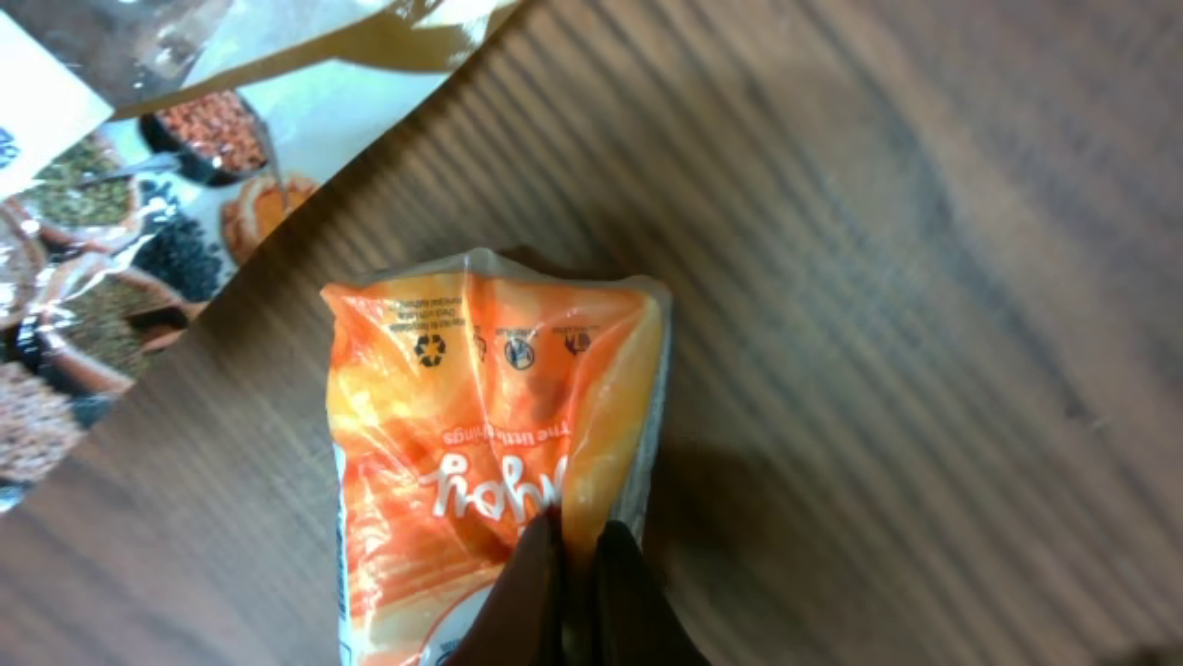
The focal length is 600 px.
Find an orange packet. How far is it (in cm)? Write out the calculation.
Position in the image: (490, 444)
Edges: (337, 463), (655, 448)
Apparent size = sqrt((655 - 337)**2 + (463 - 448)**2) = 318 px
True size ~ 4.9 cm
Distance = focal length * true size / apparent size = 600 * 4.9 / 318 = 9.2 cm
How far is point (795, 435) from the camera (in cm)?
10.3
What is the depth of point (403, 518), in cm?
8.9
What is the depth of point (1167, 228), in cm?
9.0
